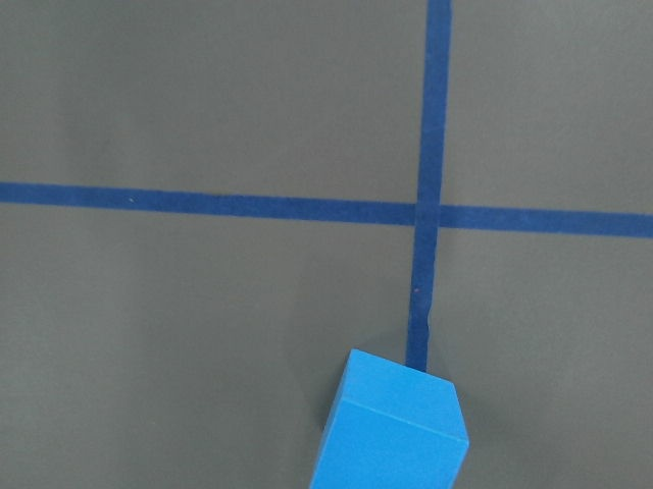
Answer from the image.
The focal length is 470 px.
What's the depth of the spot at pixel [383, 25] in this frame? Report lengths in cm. 19.4
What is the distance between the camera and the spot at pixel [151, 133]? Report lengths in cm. 21.4
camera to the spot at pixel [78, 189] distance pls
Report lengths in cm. 22.4
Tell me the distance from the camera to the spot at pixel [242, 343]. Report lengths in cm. 22.7
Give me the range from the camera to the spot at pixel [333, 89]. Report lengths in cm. 20.1
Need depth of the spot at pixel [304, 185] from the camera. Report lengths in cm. 21.0
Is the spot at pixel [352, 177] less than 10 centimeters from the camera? No
